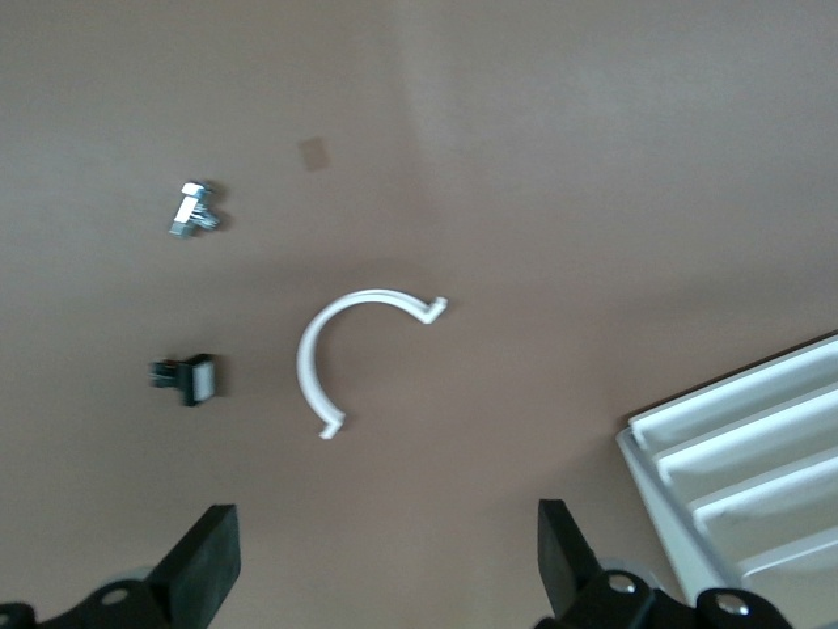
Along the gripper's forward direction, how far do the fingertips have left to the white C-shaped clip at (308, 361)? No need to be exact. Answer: 37 cm
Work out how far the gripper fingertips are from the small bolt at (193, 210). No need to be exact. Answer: 43 cm
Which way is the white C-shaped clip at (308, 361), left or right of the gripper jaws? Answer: left
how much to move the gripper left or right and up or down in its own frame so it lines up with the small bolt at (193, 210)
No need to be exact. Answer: 22 cm left, 14 cm up
